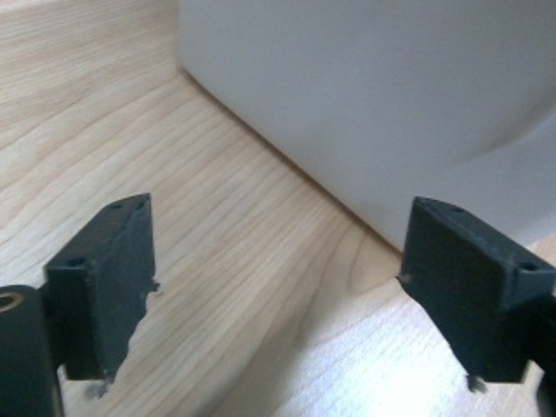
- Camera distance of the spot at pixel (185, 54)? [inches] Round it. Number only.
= 6
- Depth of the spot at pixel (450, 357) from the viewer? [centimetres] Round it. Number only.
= 14
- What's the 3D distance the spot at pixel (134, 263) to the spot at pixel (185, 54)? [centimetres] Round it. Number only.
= 12
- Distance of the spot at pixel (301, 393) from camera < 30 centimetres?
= Yep
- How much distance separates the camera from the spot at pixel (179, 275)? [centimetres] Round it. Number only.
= 12
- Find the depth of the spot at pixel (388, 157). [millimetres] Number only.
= 127
